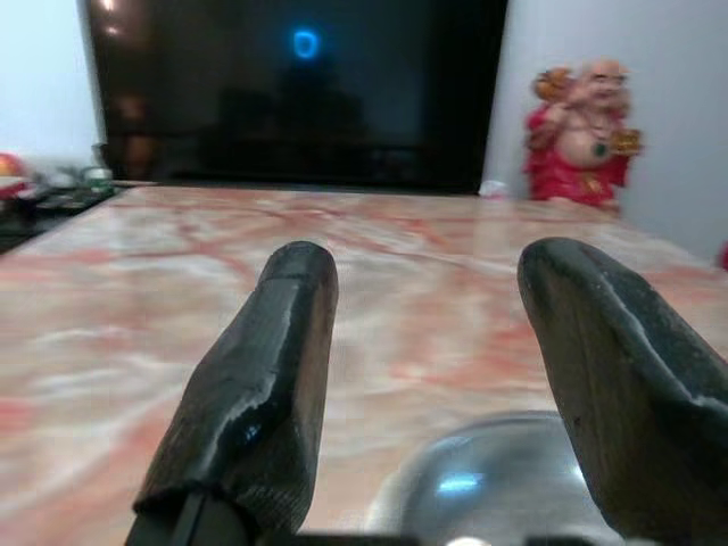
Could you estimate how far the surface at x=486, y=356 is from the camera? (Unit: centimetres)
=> 36 centimetres
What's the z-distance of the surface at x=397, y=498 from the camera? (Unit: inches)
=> 8 inches
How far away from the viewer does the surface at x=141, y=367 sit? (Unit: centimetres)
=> 32 centimetres
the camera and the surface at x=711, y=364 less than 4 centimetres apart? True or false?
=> False
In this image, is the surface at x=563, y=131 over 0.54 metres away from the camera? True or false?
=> True
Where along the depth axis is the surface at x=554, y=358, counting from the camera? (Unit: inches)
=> 4 inches
